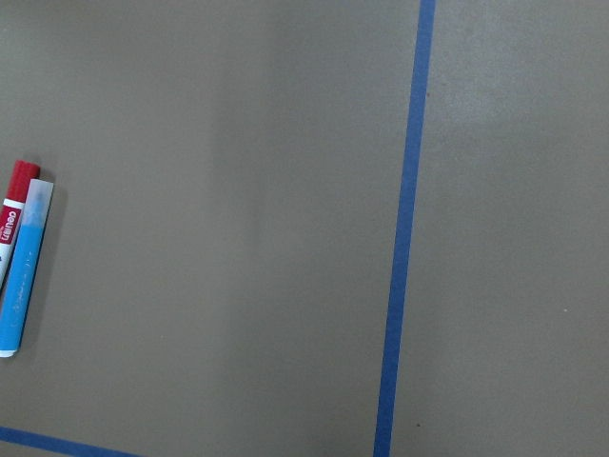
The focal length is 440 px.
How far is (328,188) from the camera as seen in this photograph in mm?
304

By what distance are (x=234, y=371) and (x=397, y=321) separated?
0.116 meters

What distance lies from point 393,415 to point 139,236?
0.710 ft

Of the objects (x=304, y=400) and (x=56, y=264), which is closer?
(x=304, y=400)

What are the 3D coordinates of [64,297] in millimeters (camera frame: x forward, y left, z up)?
(329, 180, -53)

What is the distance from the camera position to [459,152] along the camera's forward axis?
0.292 m

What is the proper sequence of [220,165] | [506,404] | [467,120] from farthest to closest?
[220,165] → [467,120] → [506,404]

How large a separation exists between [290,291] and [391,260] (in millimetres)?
71

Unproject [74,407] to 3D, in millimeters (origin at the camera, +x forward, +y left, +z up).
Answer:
(318, 167, -132)

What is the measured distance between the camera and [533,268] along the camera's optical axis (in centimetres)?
27.7

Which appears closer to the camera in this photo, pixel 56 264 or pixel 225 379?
pixel 225 379

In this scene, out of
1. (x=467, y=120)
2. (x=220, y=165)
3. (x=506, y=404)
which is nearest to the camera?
(x=506, y=404)

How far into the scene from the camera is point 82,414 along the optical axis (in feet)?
1.040

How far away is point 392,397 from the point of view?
283mm

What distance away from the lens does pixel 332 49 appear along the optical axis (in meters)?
0.313

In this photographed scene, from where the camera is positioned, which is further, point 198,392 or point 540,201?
point 198,392

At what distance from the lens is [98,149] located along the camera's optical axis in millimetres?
337

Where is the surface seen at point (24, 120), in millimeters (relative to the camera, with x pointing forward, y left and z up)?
(351, 225, 85)

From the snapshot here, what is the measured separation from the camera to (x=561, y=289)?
27.3 centimetres

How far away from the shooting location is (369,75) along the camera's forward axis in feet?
1.007

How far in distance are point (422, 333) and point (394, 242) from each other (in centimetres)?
6.2

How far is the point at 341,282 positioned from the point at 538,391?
0.138 m
